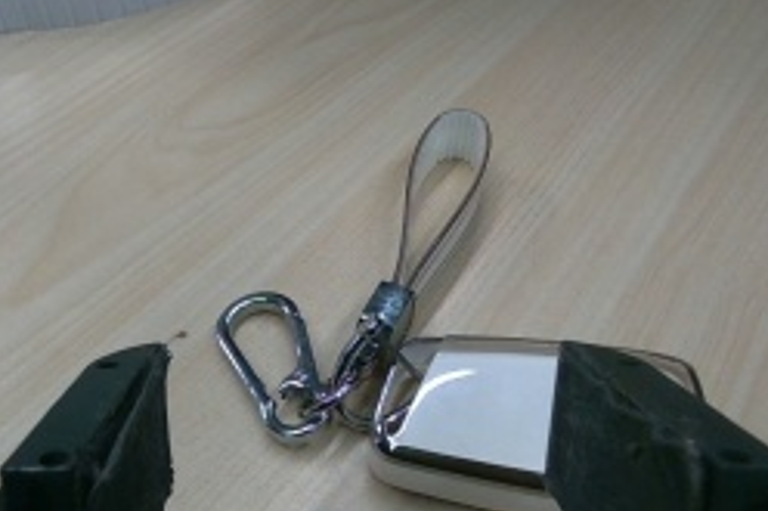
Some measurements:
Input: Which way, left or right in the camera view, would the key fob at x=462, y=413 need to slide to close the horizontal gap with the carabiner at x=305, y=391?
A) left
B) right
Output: A
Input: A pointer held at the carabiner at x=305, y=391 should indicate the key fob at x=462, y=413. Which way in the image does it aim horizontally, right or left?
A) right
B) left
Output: A
